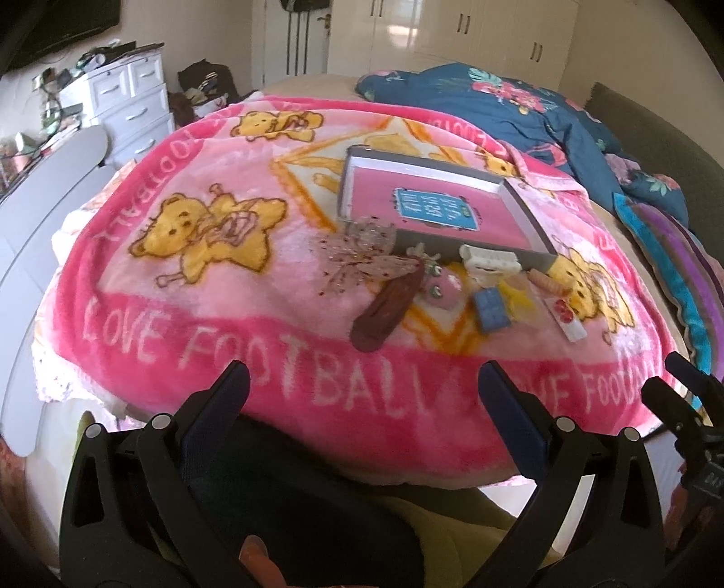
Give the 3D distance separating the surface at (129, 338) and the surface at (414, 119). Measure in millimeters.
Roughly 747 mm in a straight line.
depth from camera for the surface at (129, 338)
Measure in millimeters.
The camera is 201 mm from the surface at (129, 338).
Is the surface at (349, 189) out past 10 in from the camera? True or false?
true
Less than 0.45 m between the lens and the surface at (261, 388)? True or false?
true
